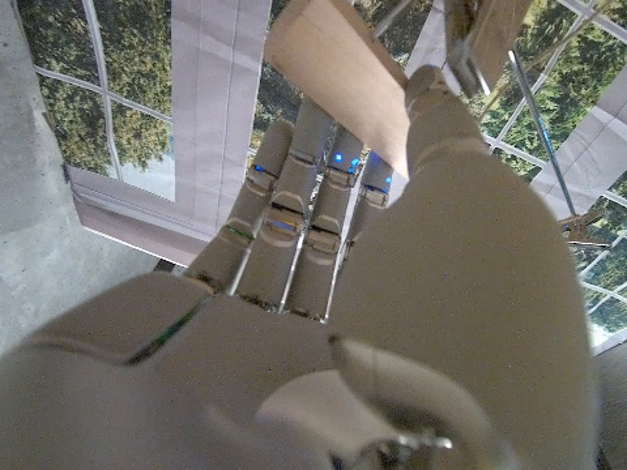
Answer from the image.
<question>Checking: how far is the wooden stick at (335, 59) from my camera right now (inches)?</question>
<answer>roughly 3.9 inches</answer>
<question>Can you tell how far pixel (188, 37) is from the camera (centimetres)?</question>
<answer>roughly 52.5 centimetres</answer>
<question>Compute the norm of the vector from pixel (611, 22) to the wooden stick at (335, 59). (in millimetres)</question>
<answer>roughly 600 millimetres</answer>
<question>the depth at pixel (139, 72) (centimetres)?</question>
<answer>roughly 57.4 centimetres</answer>
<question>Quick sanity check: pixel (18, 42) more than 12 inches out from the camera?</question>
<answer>yes</answer>
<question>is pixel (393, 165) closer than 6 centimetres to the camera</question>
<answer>no</answer>
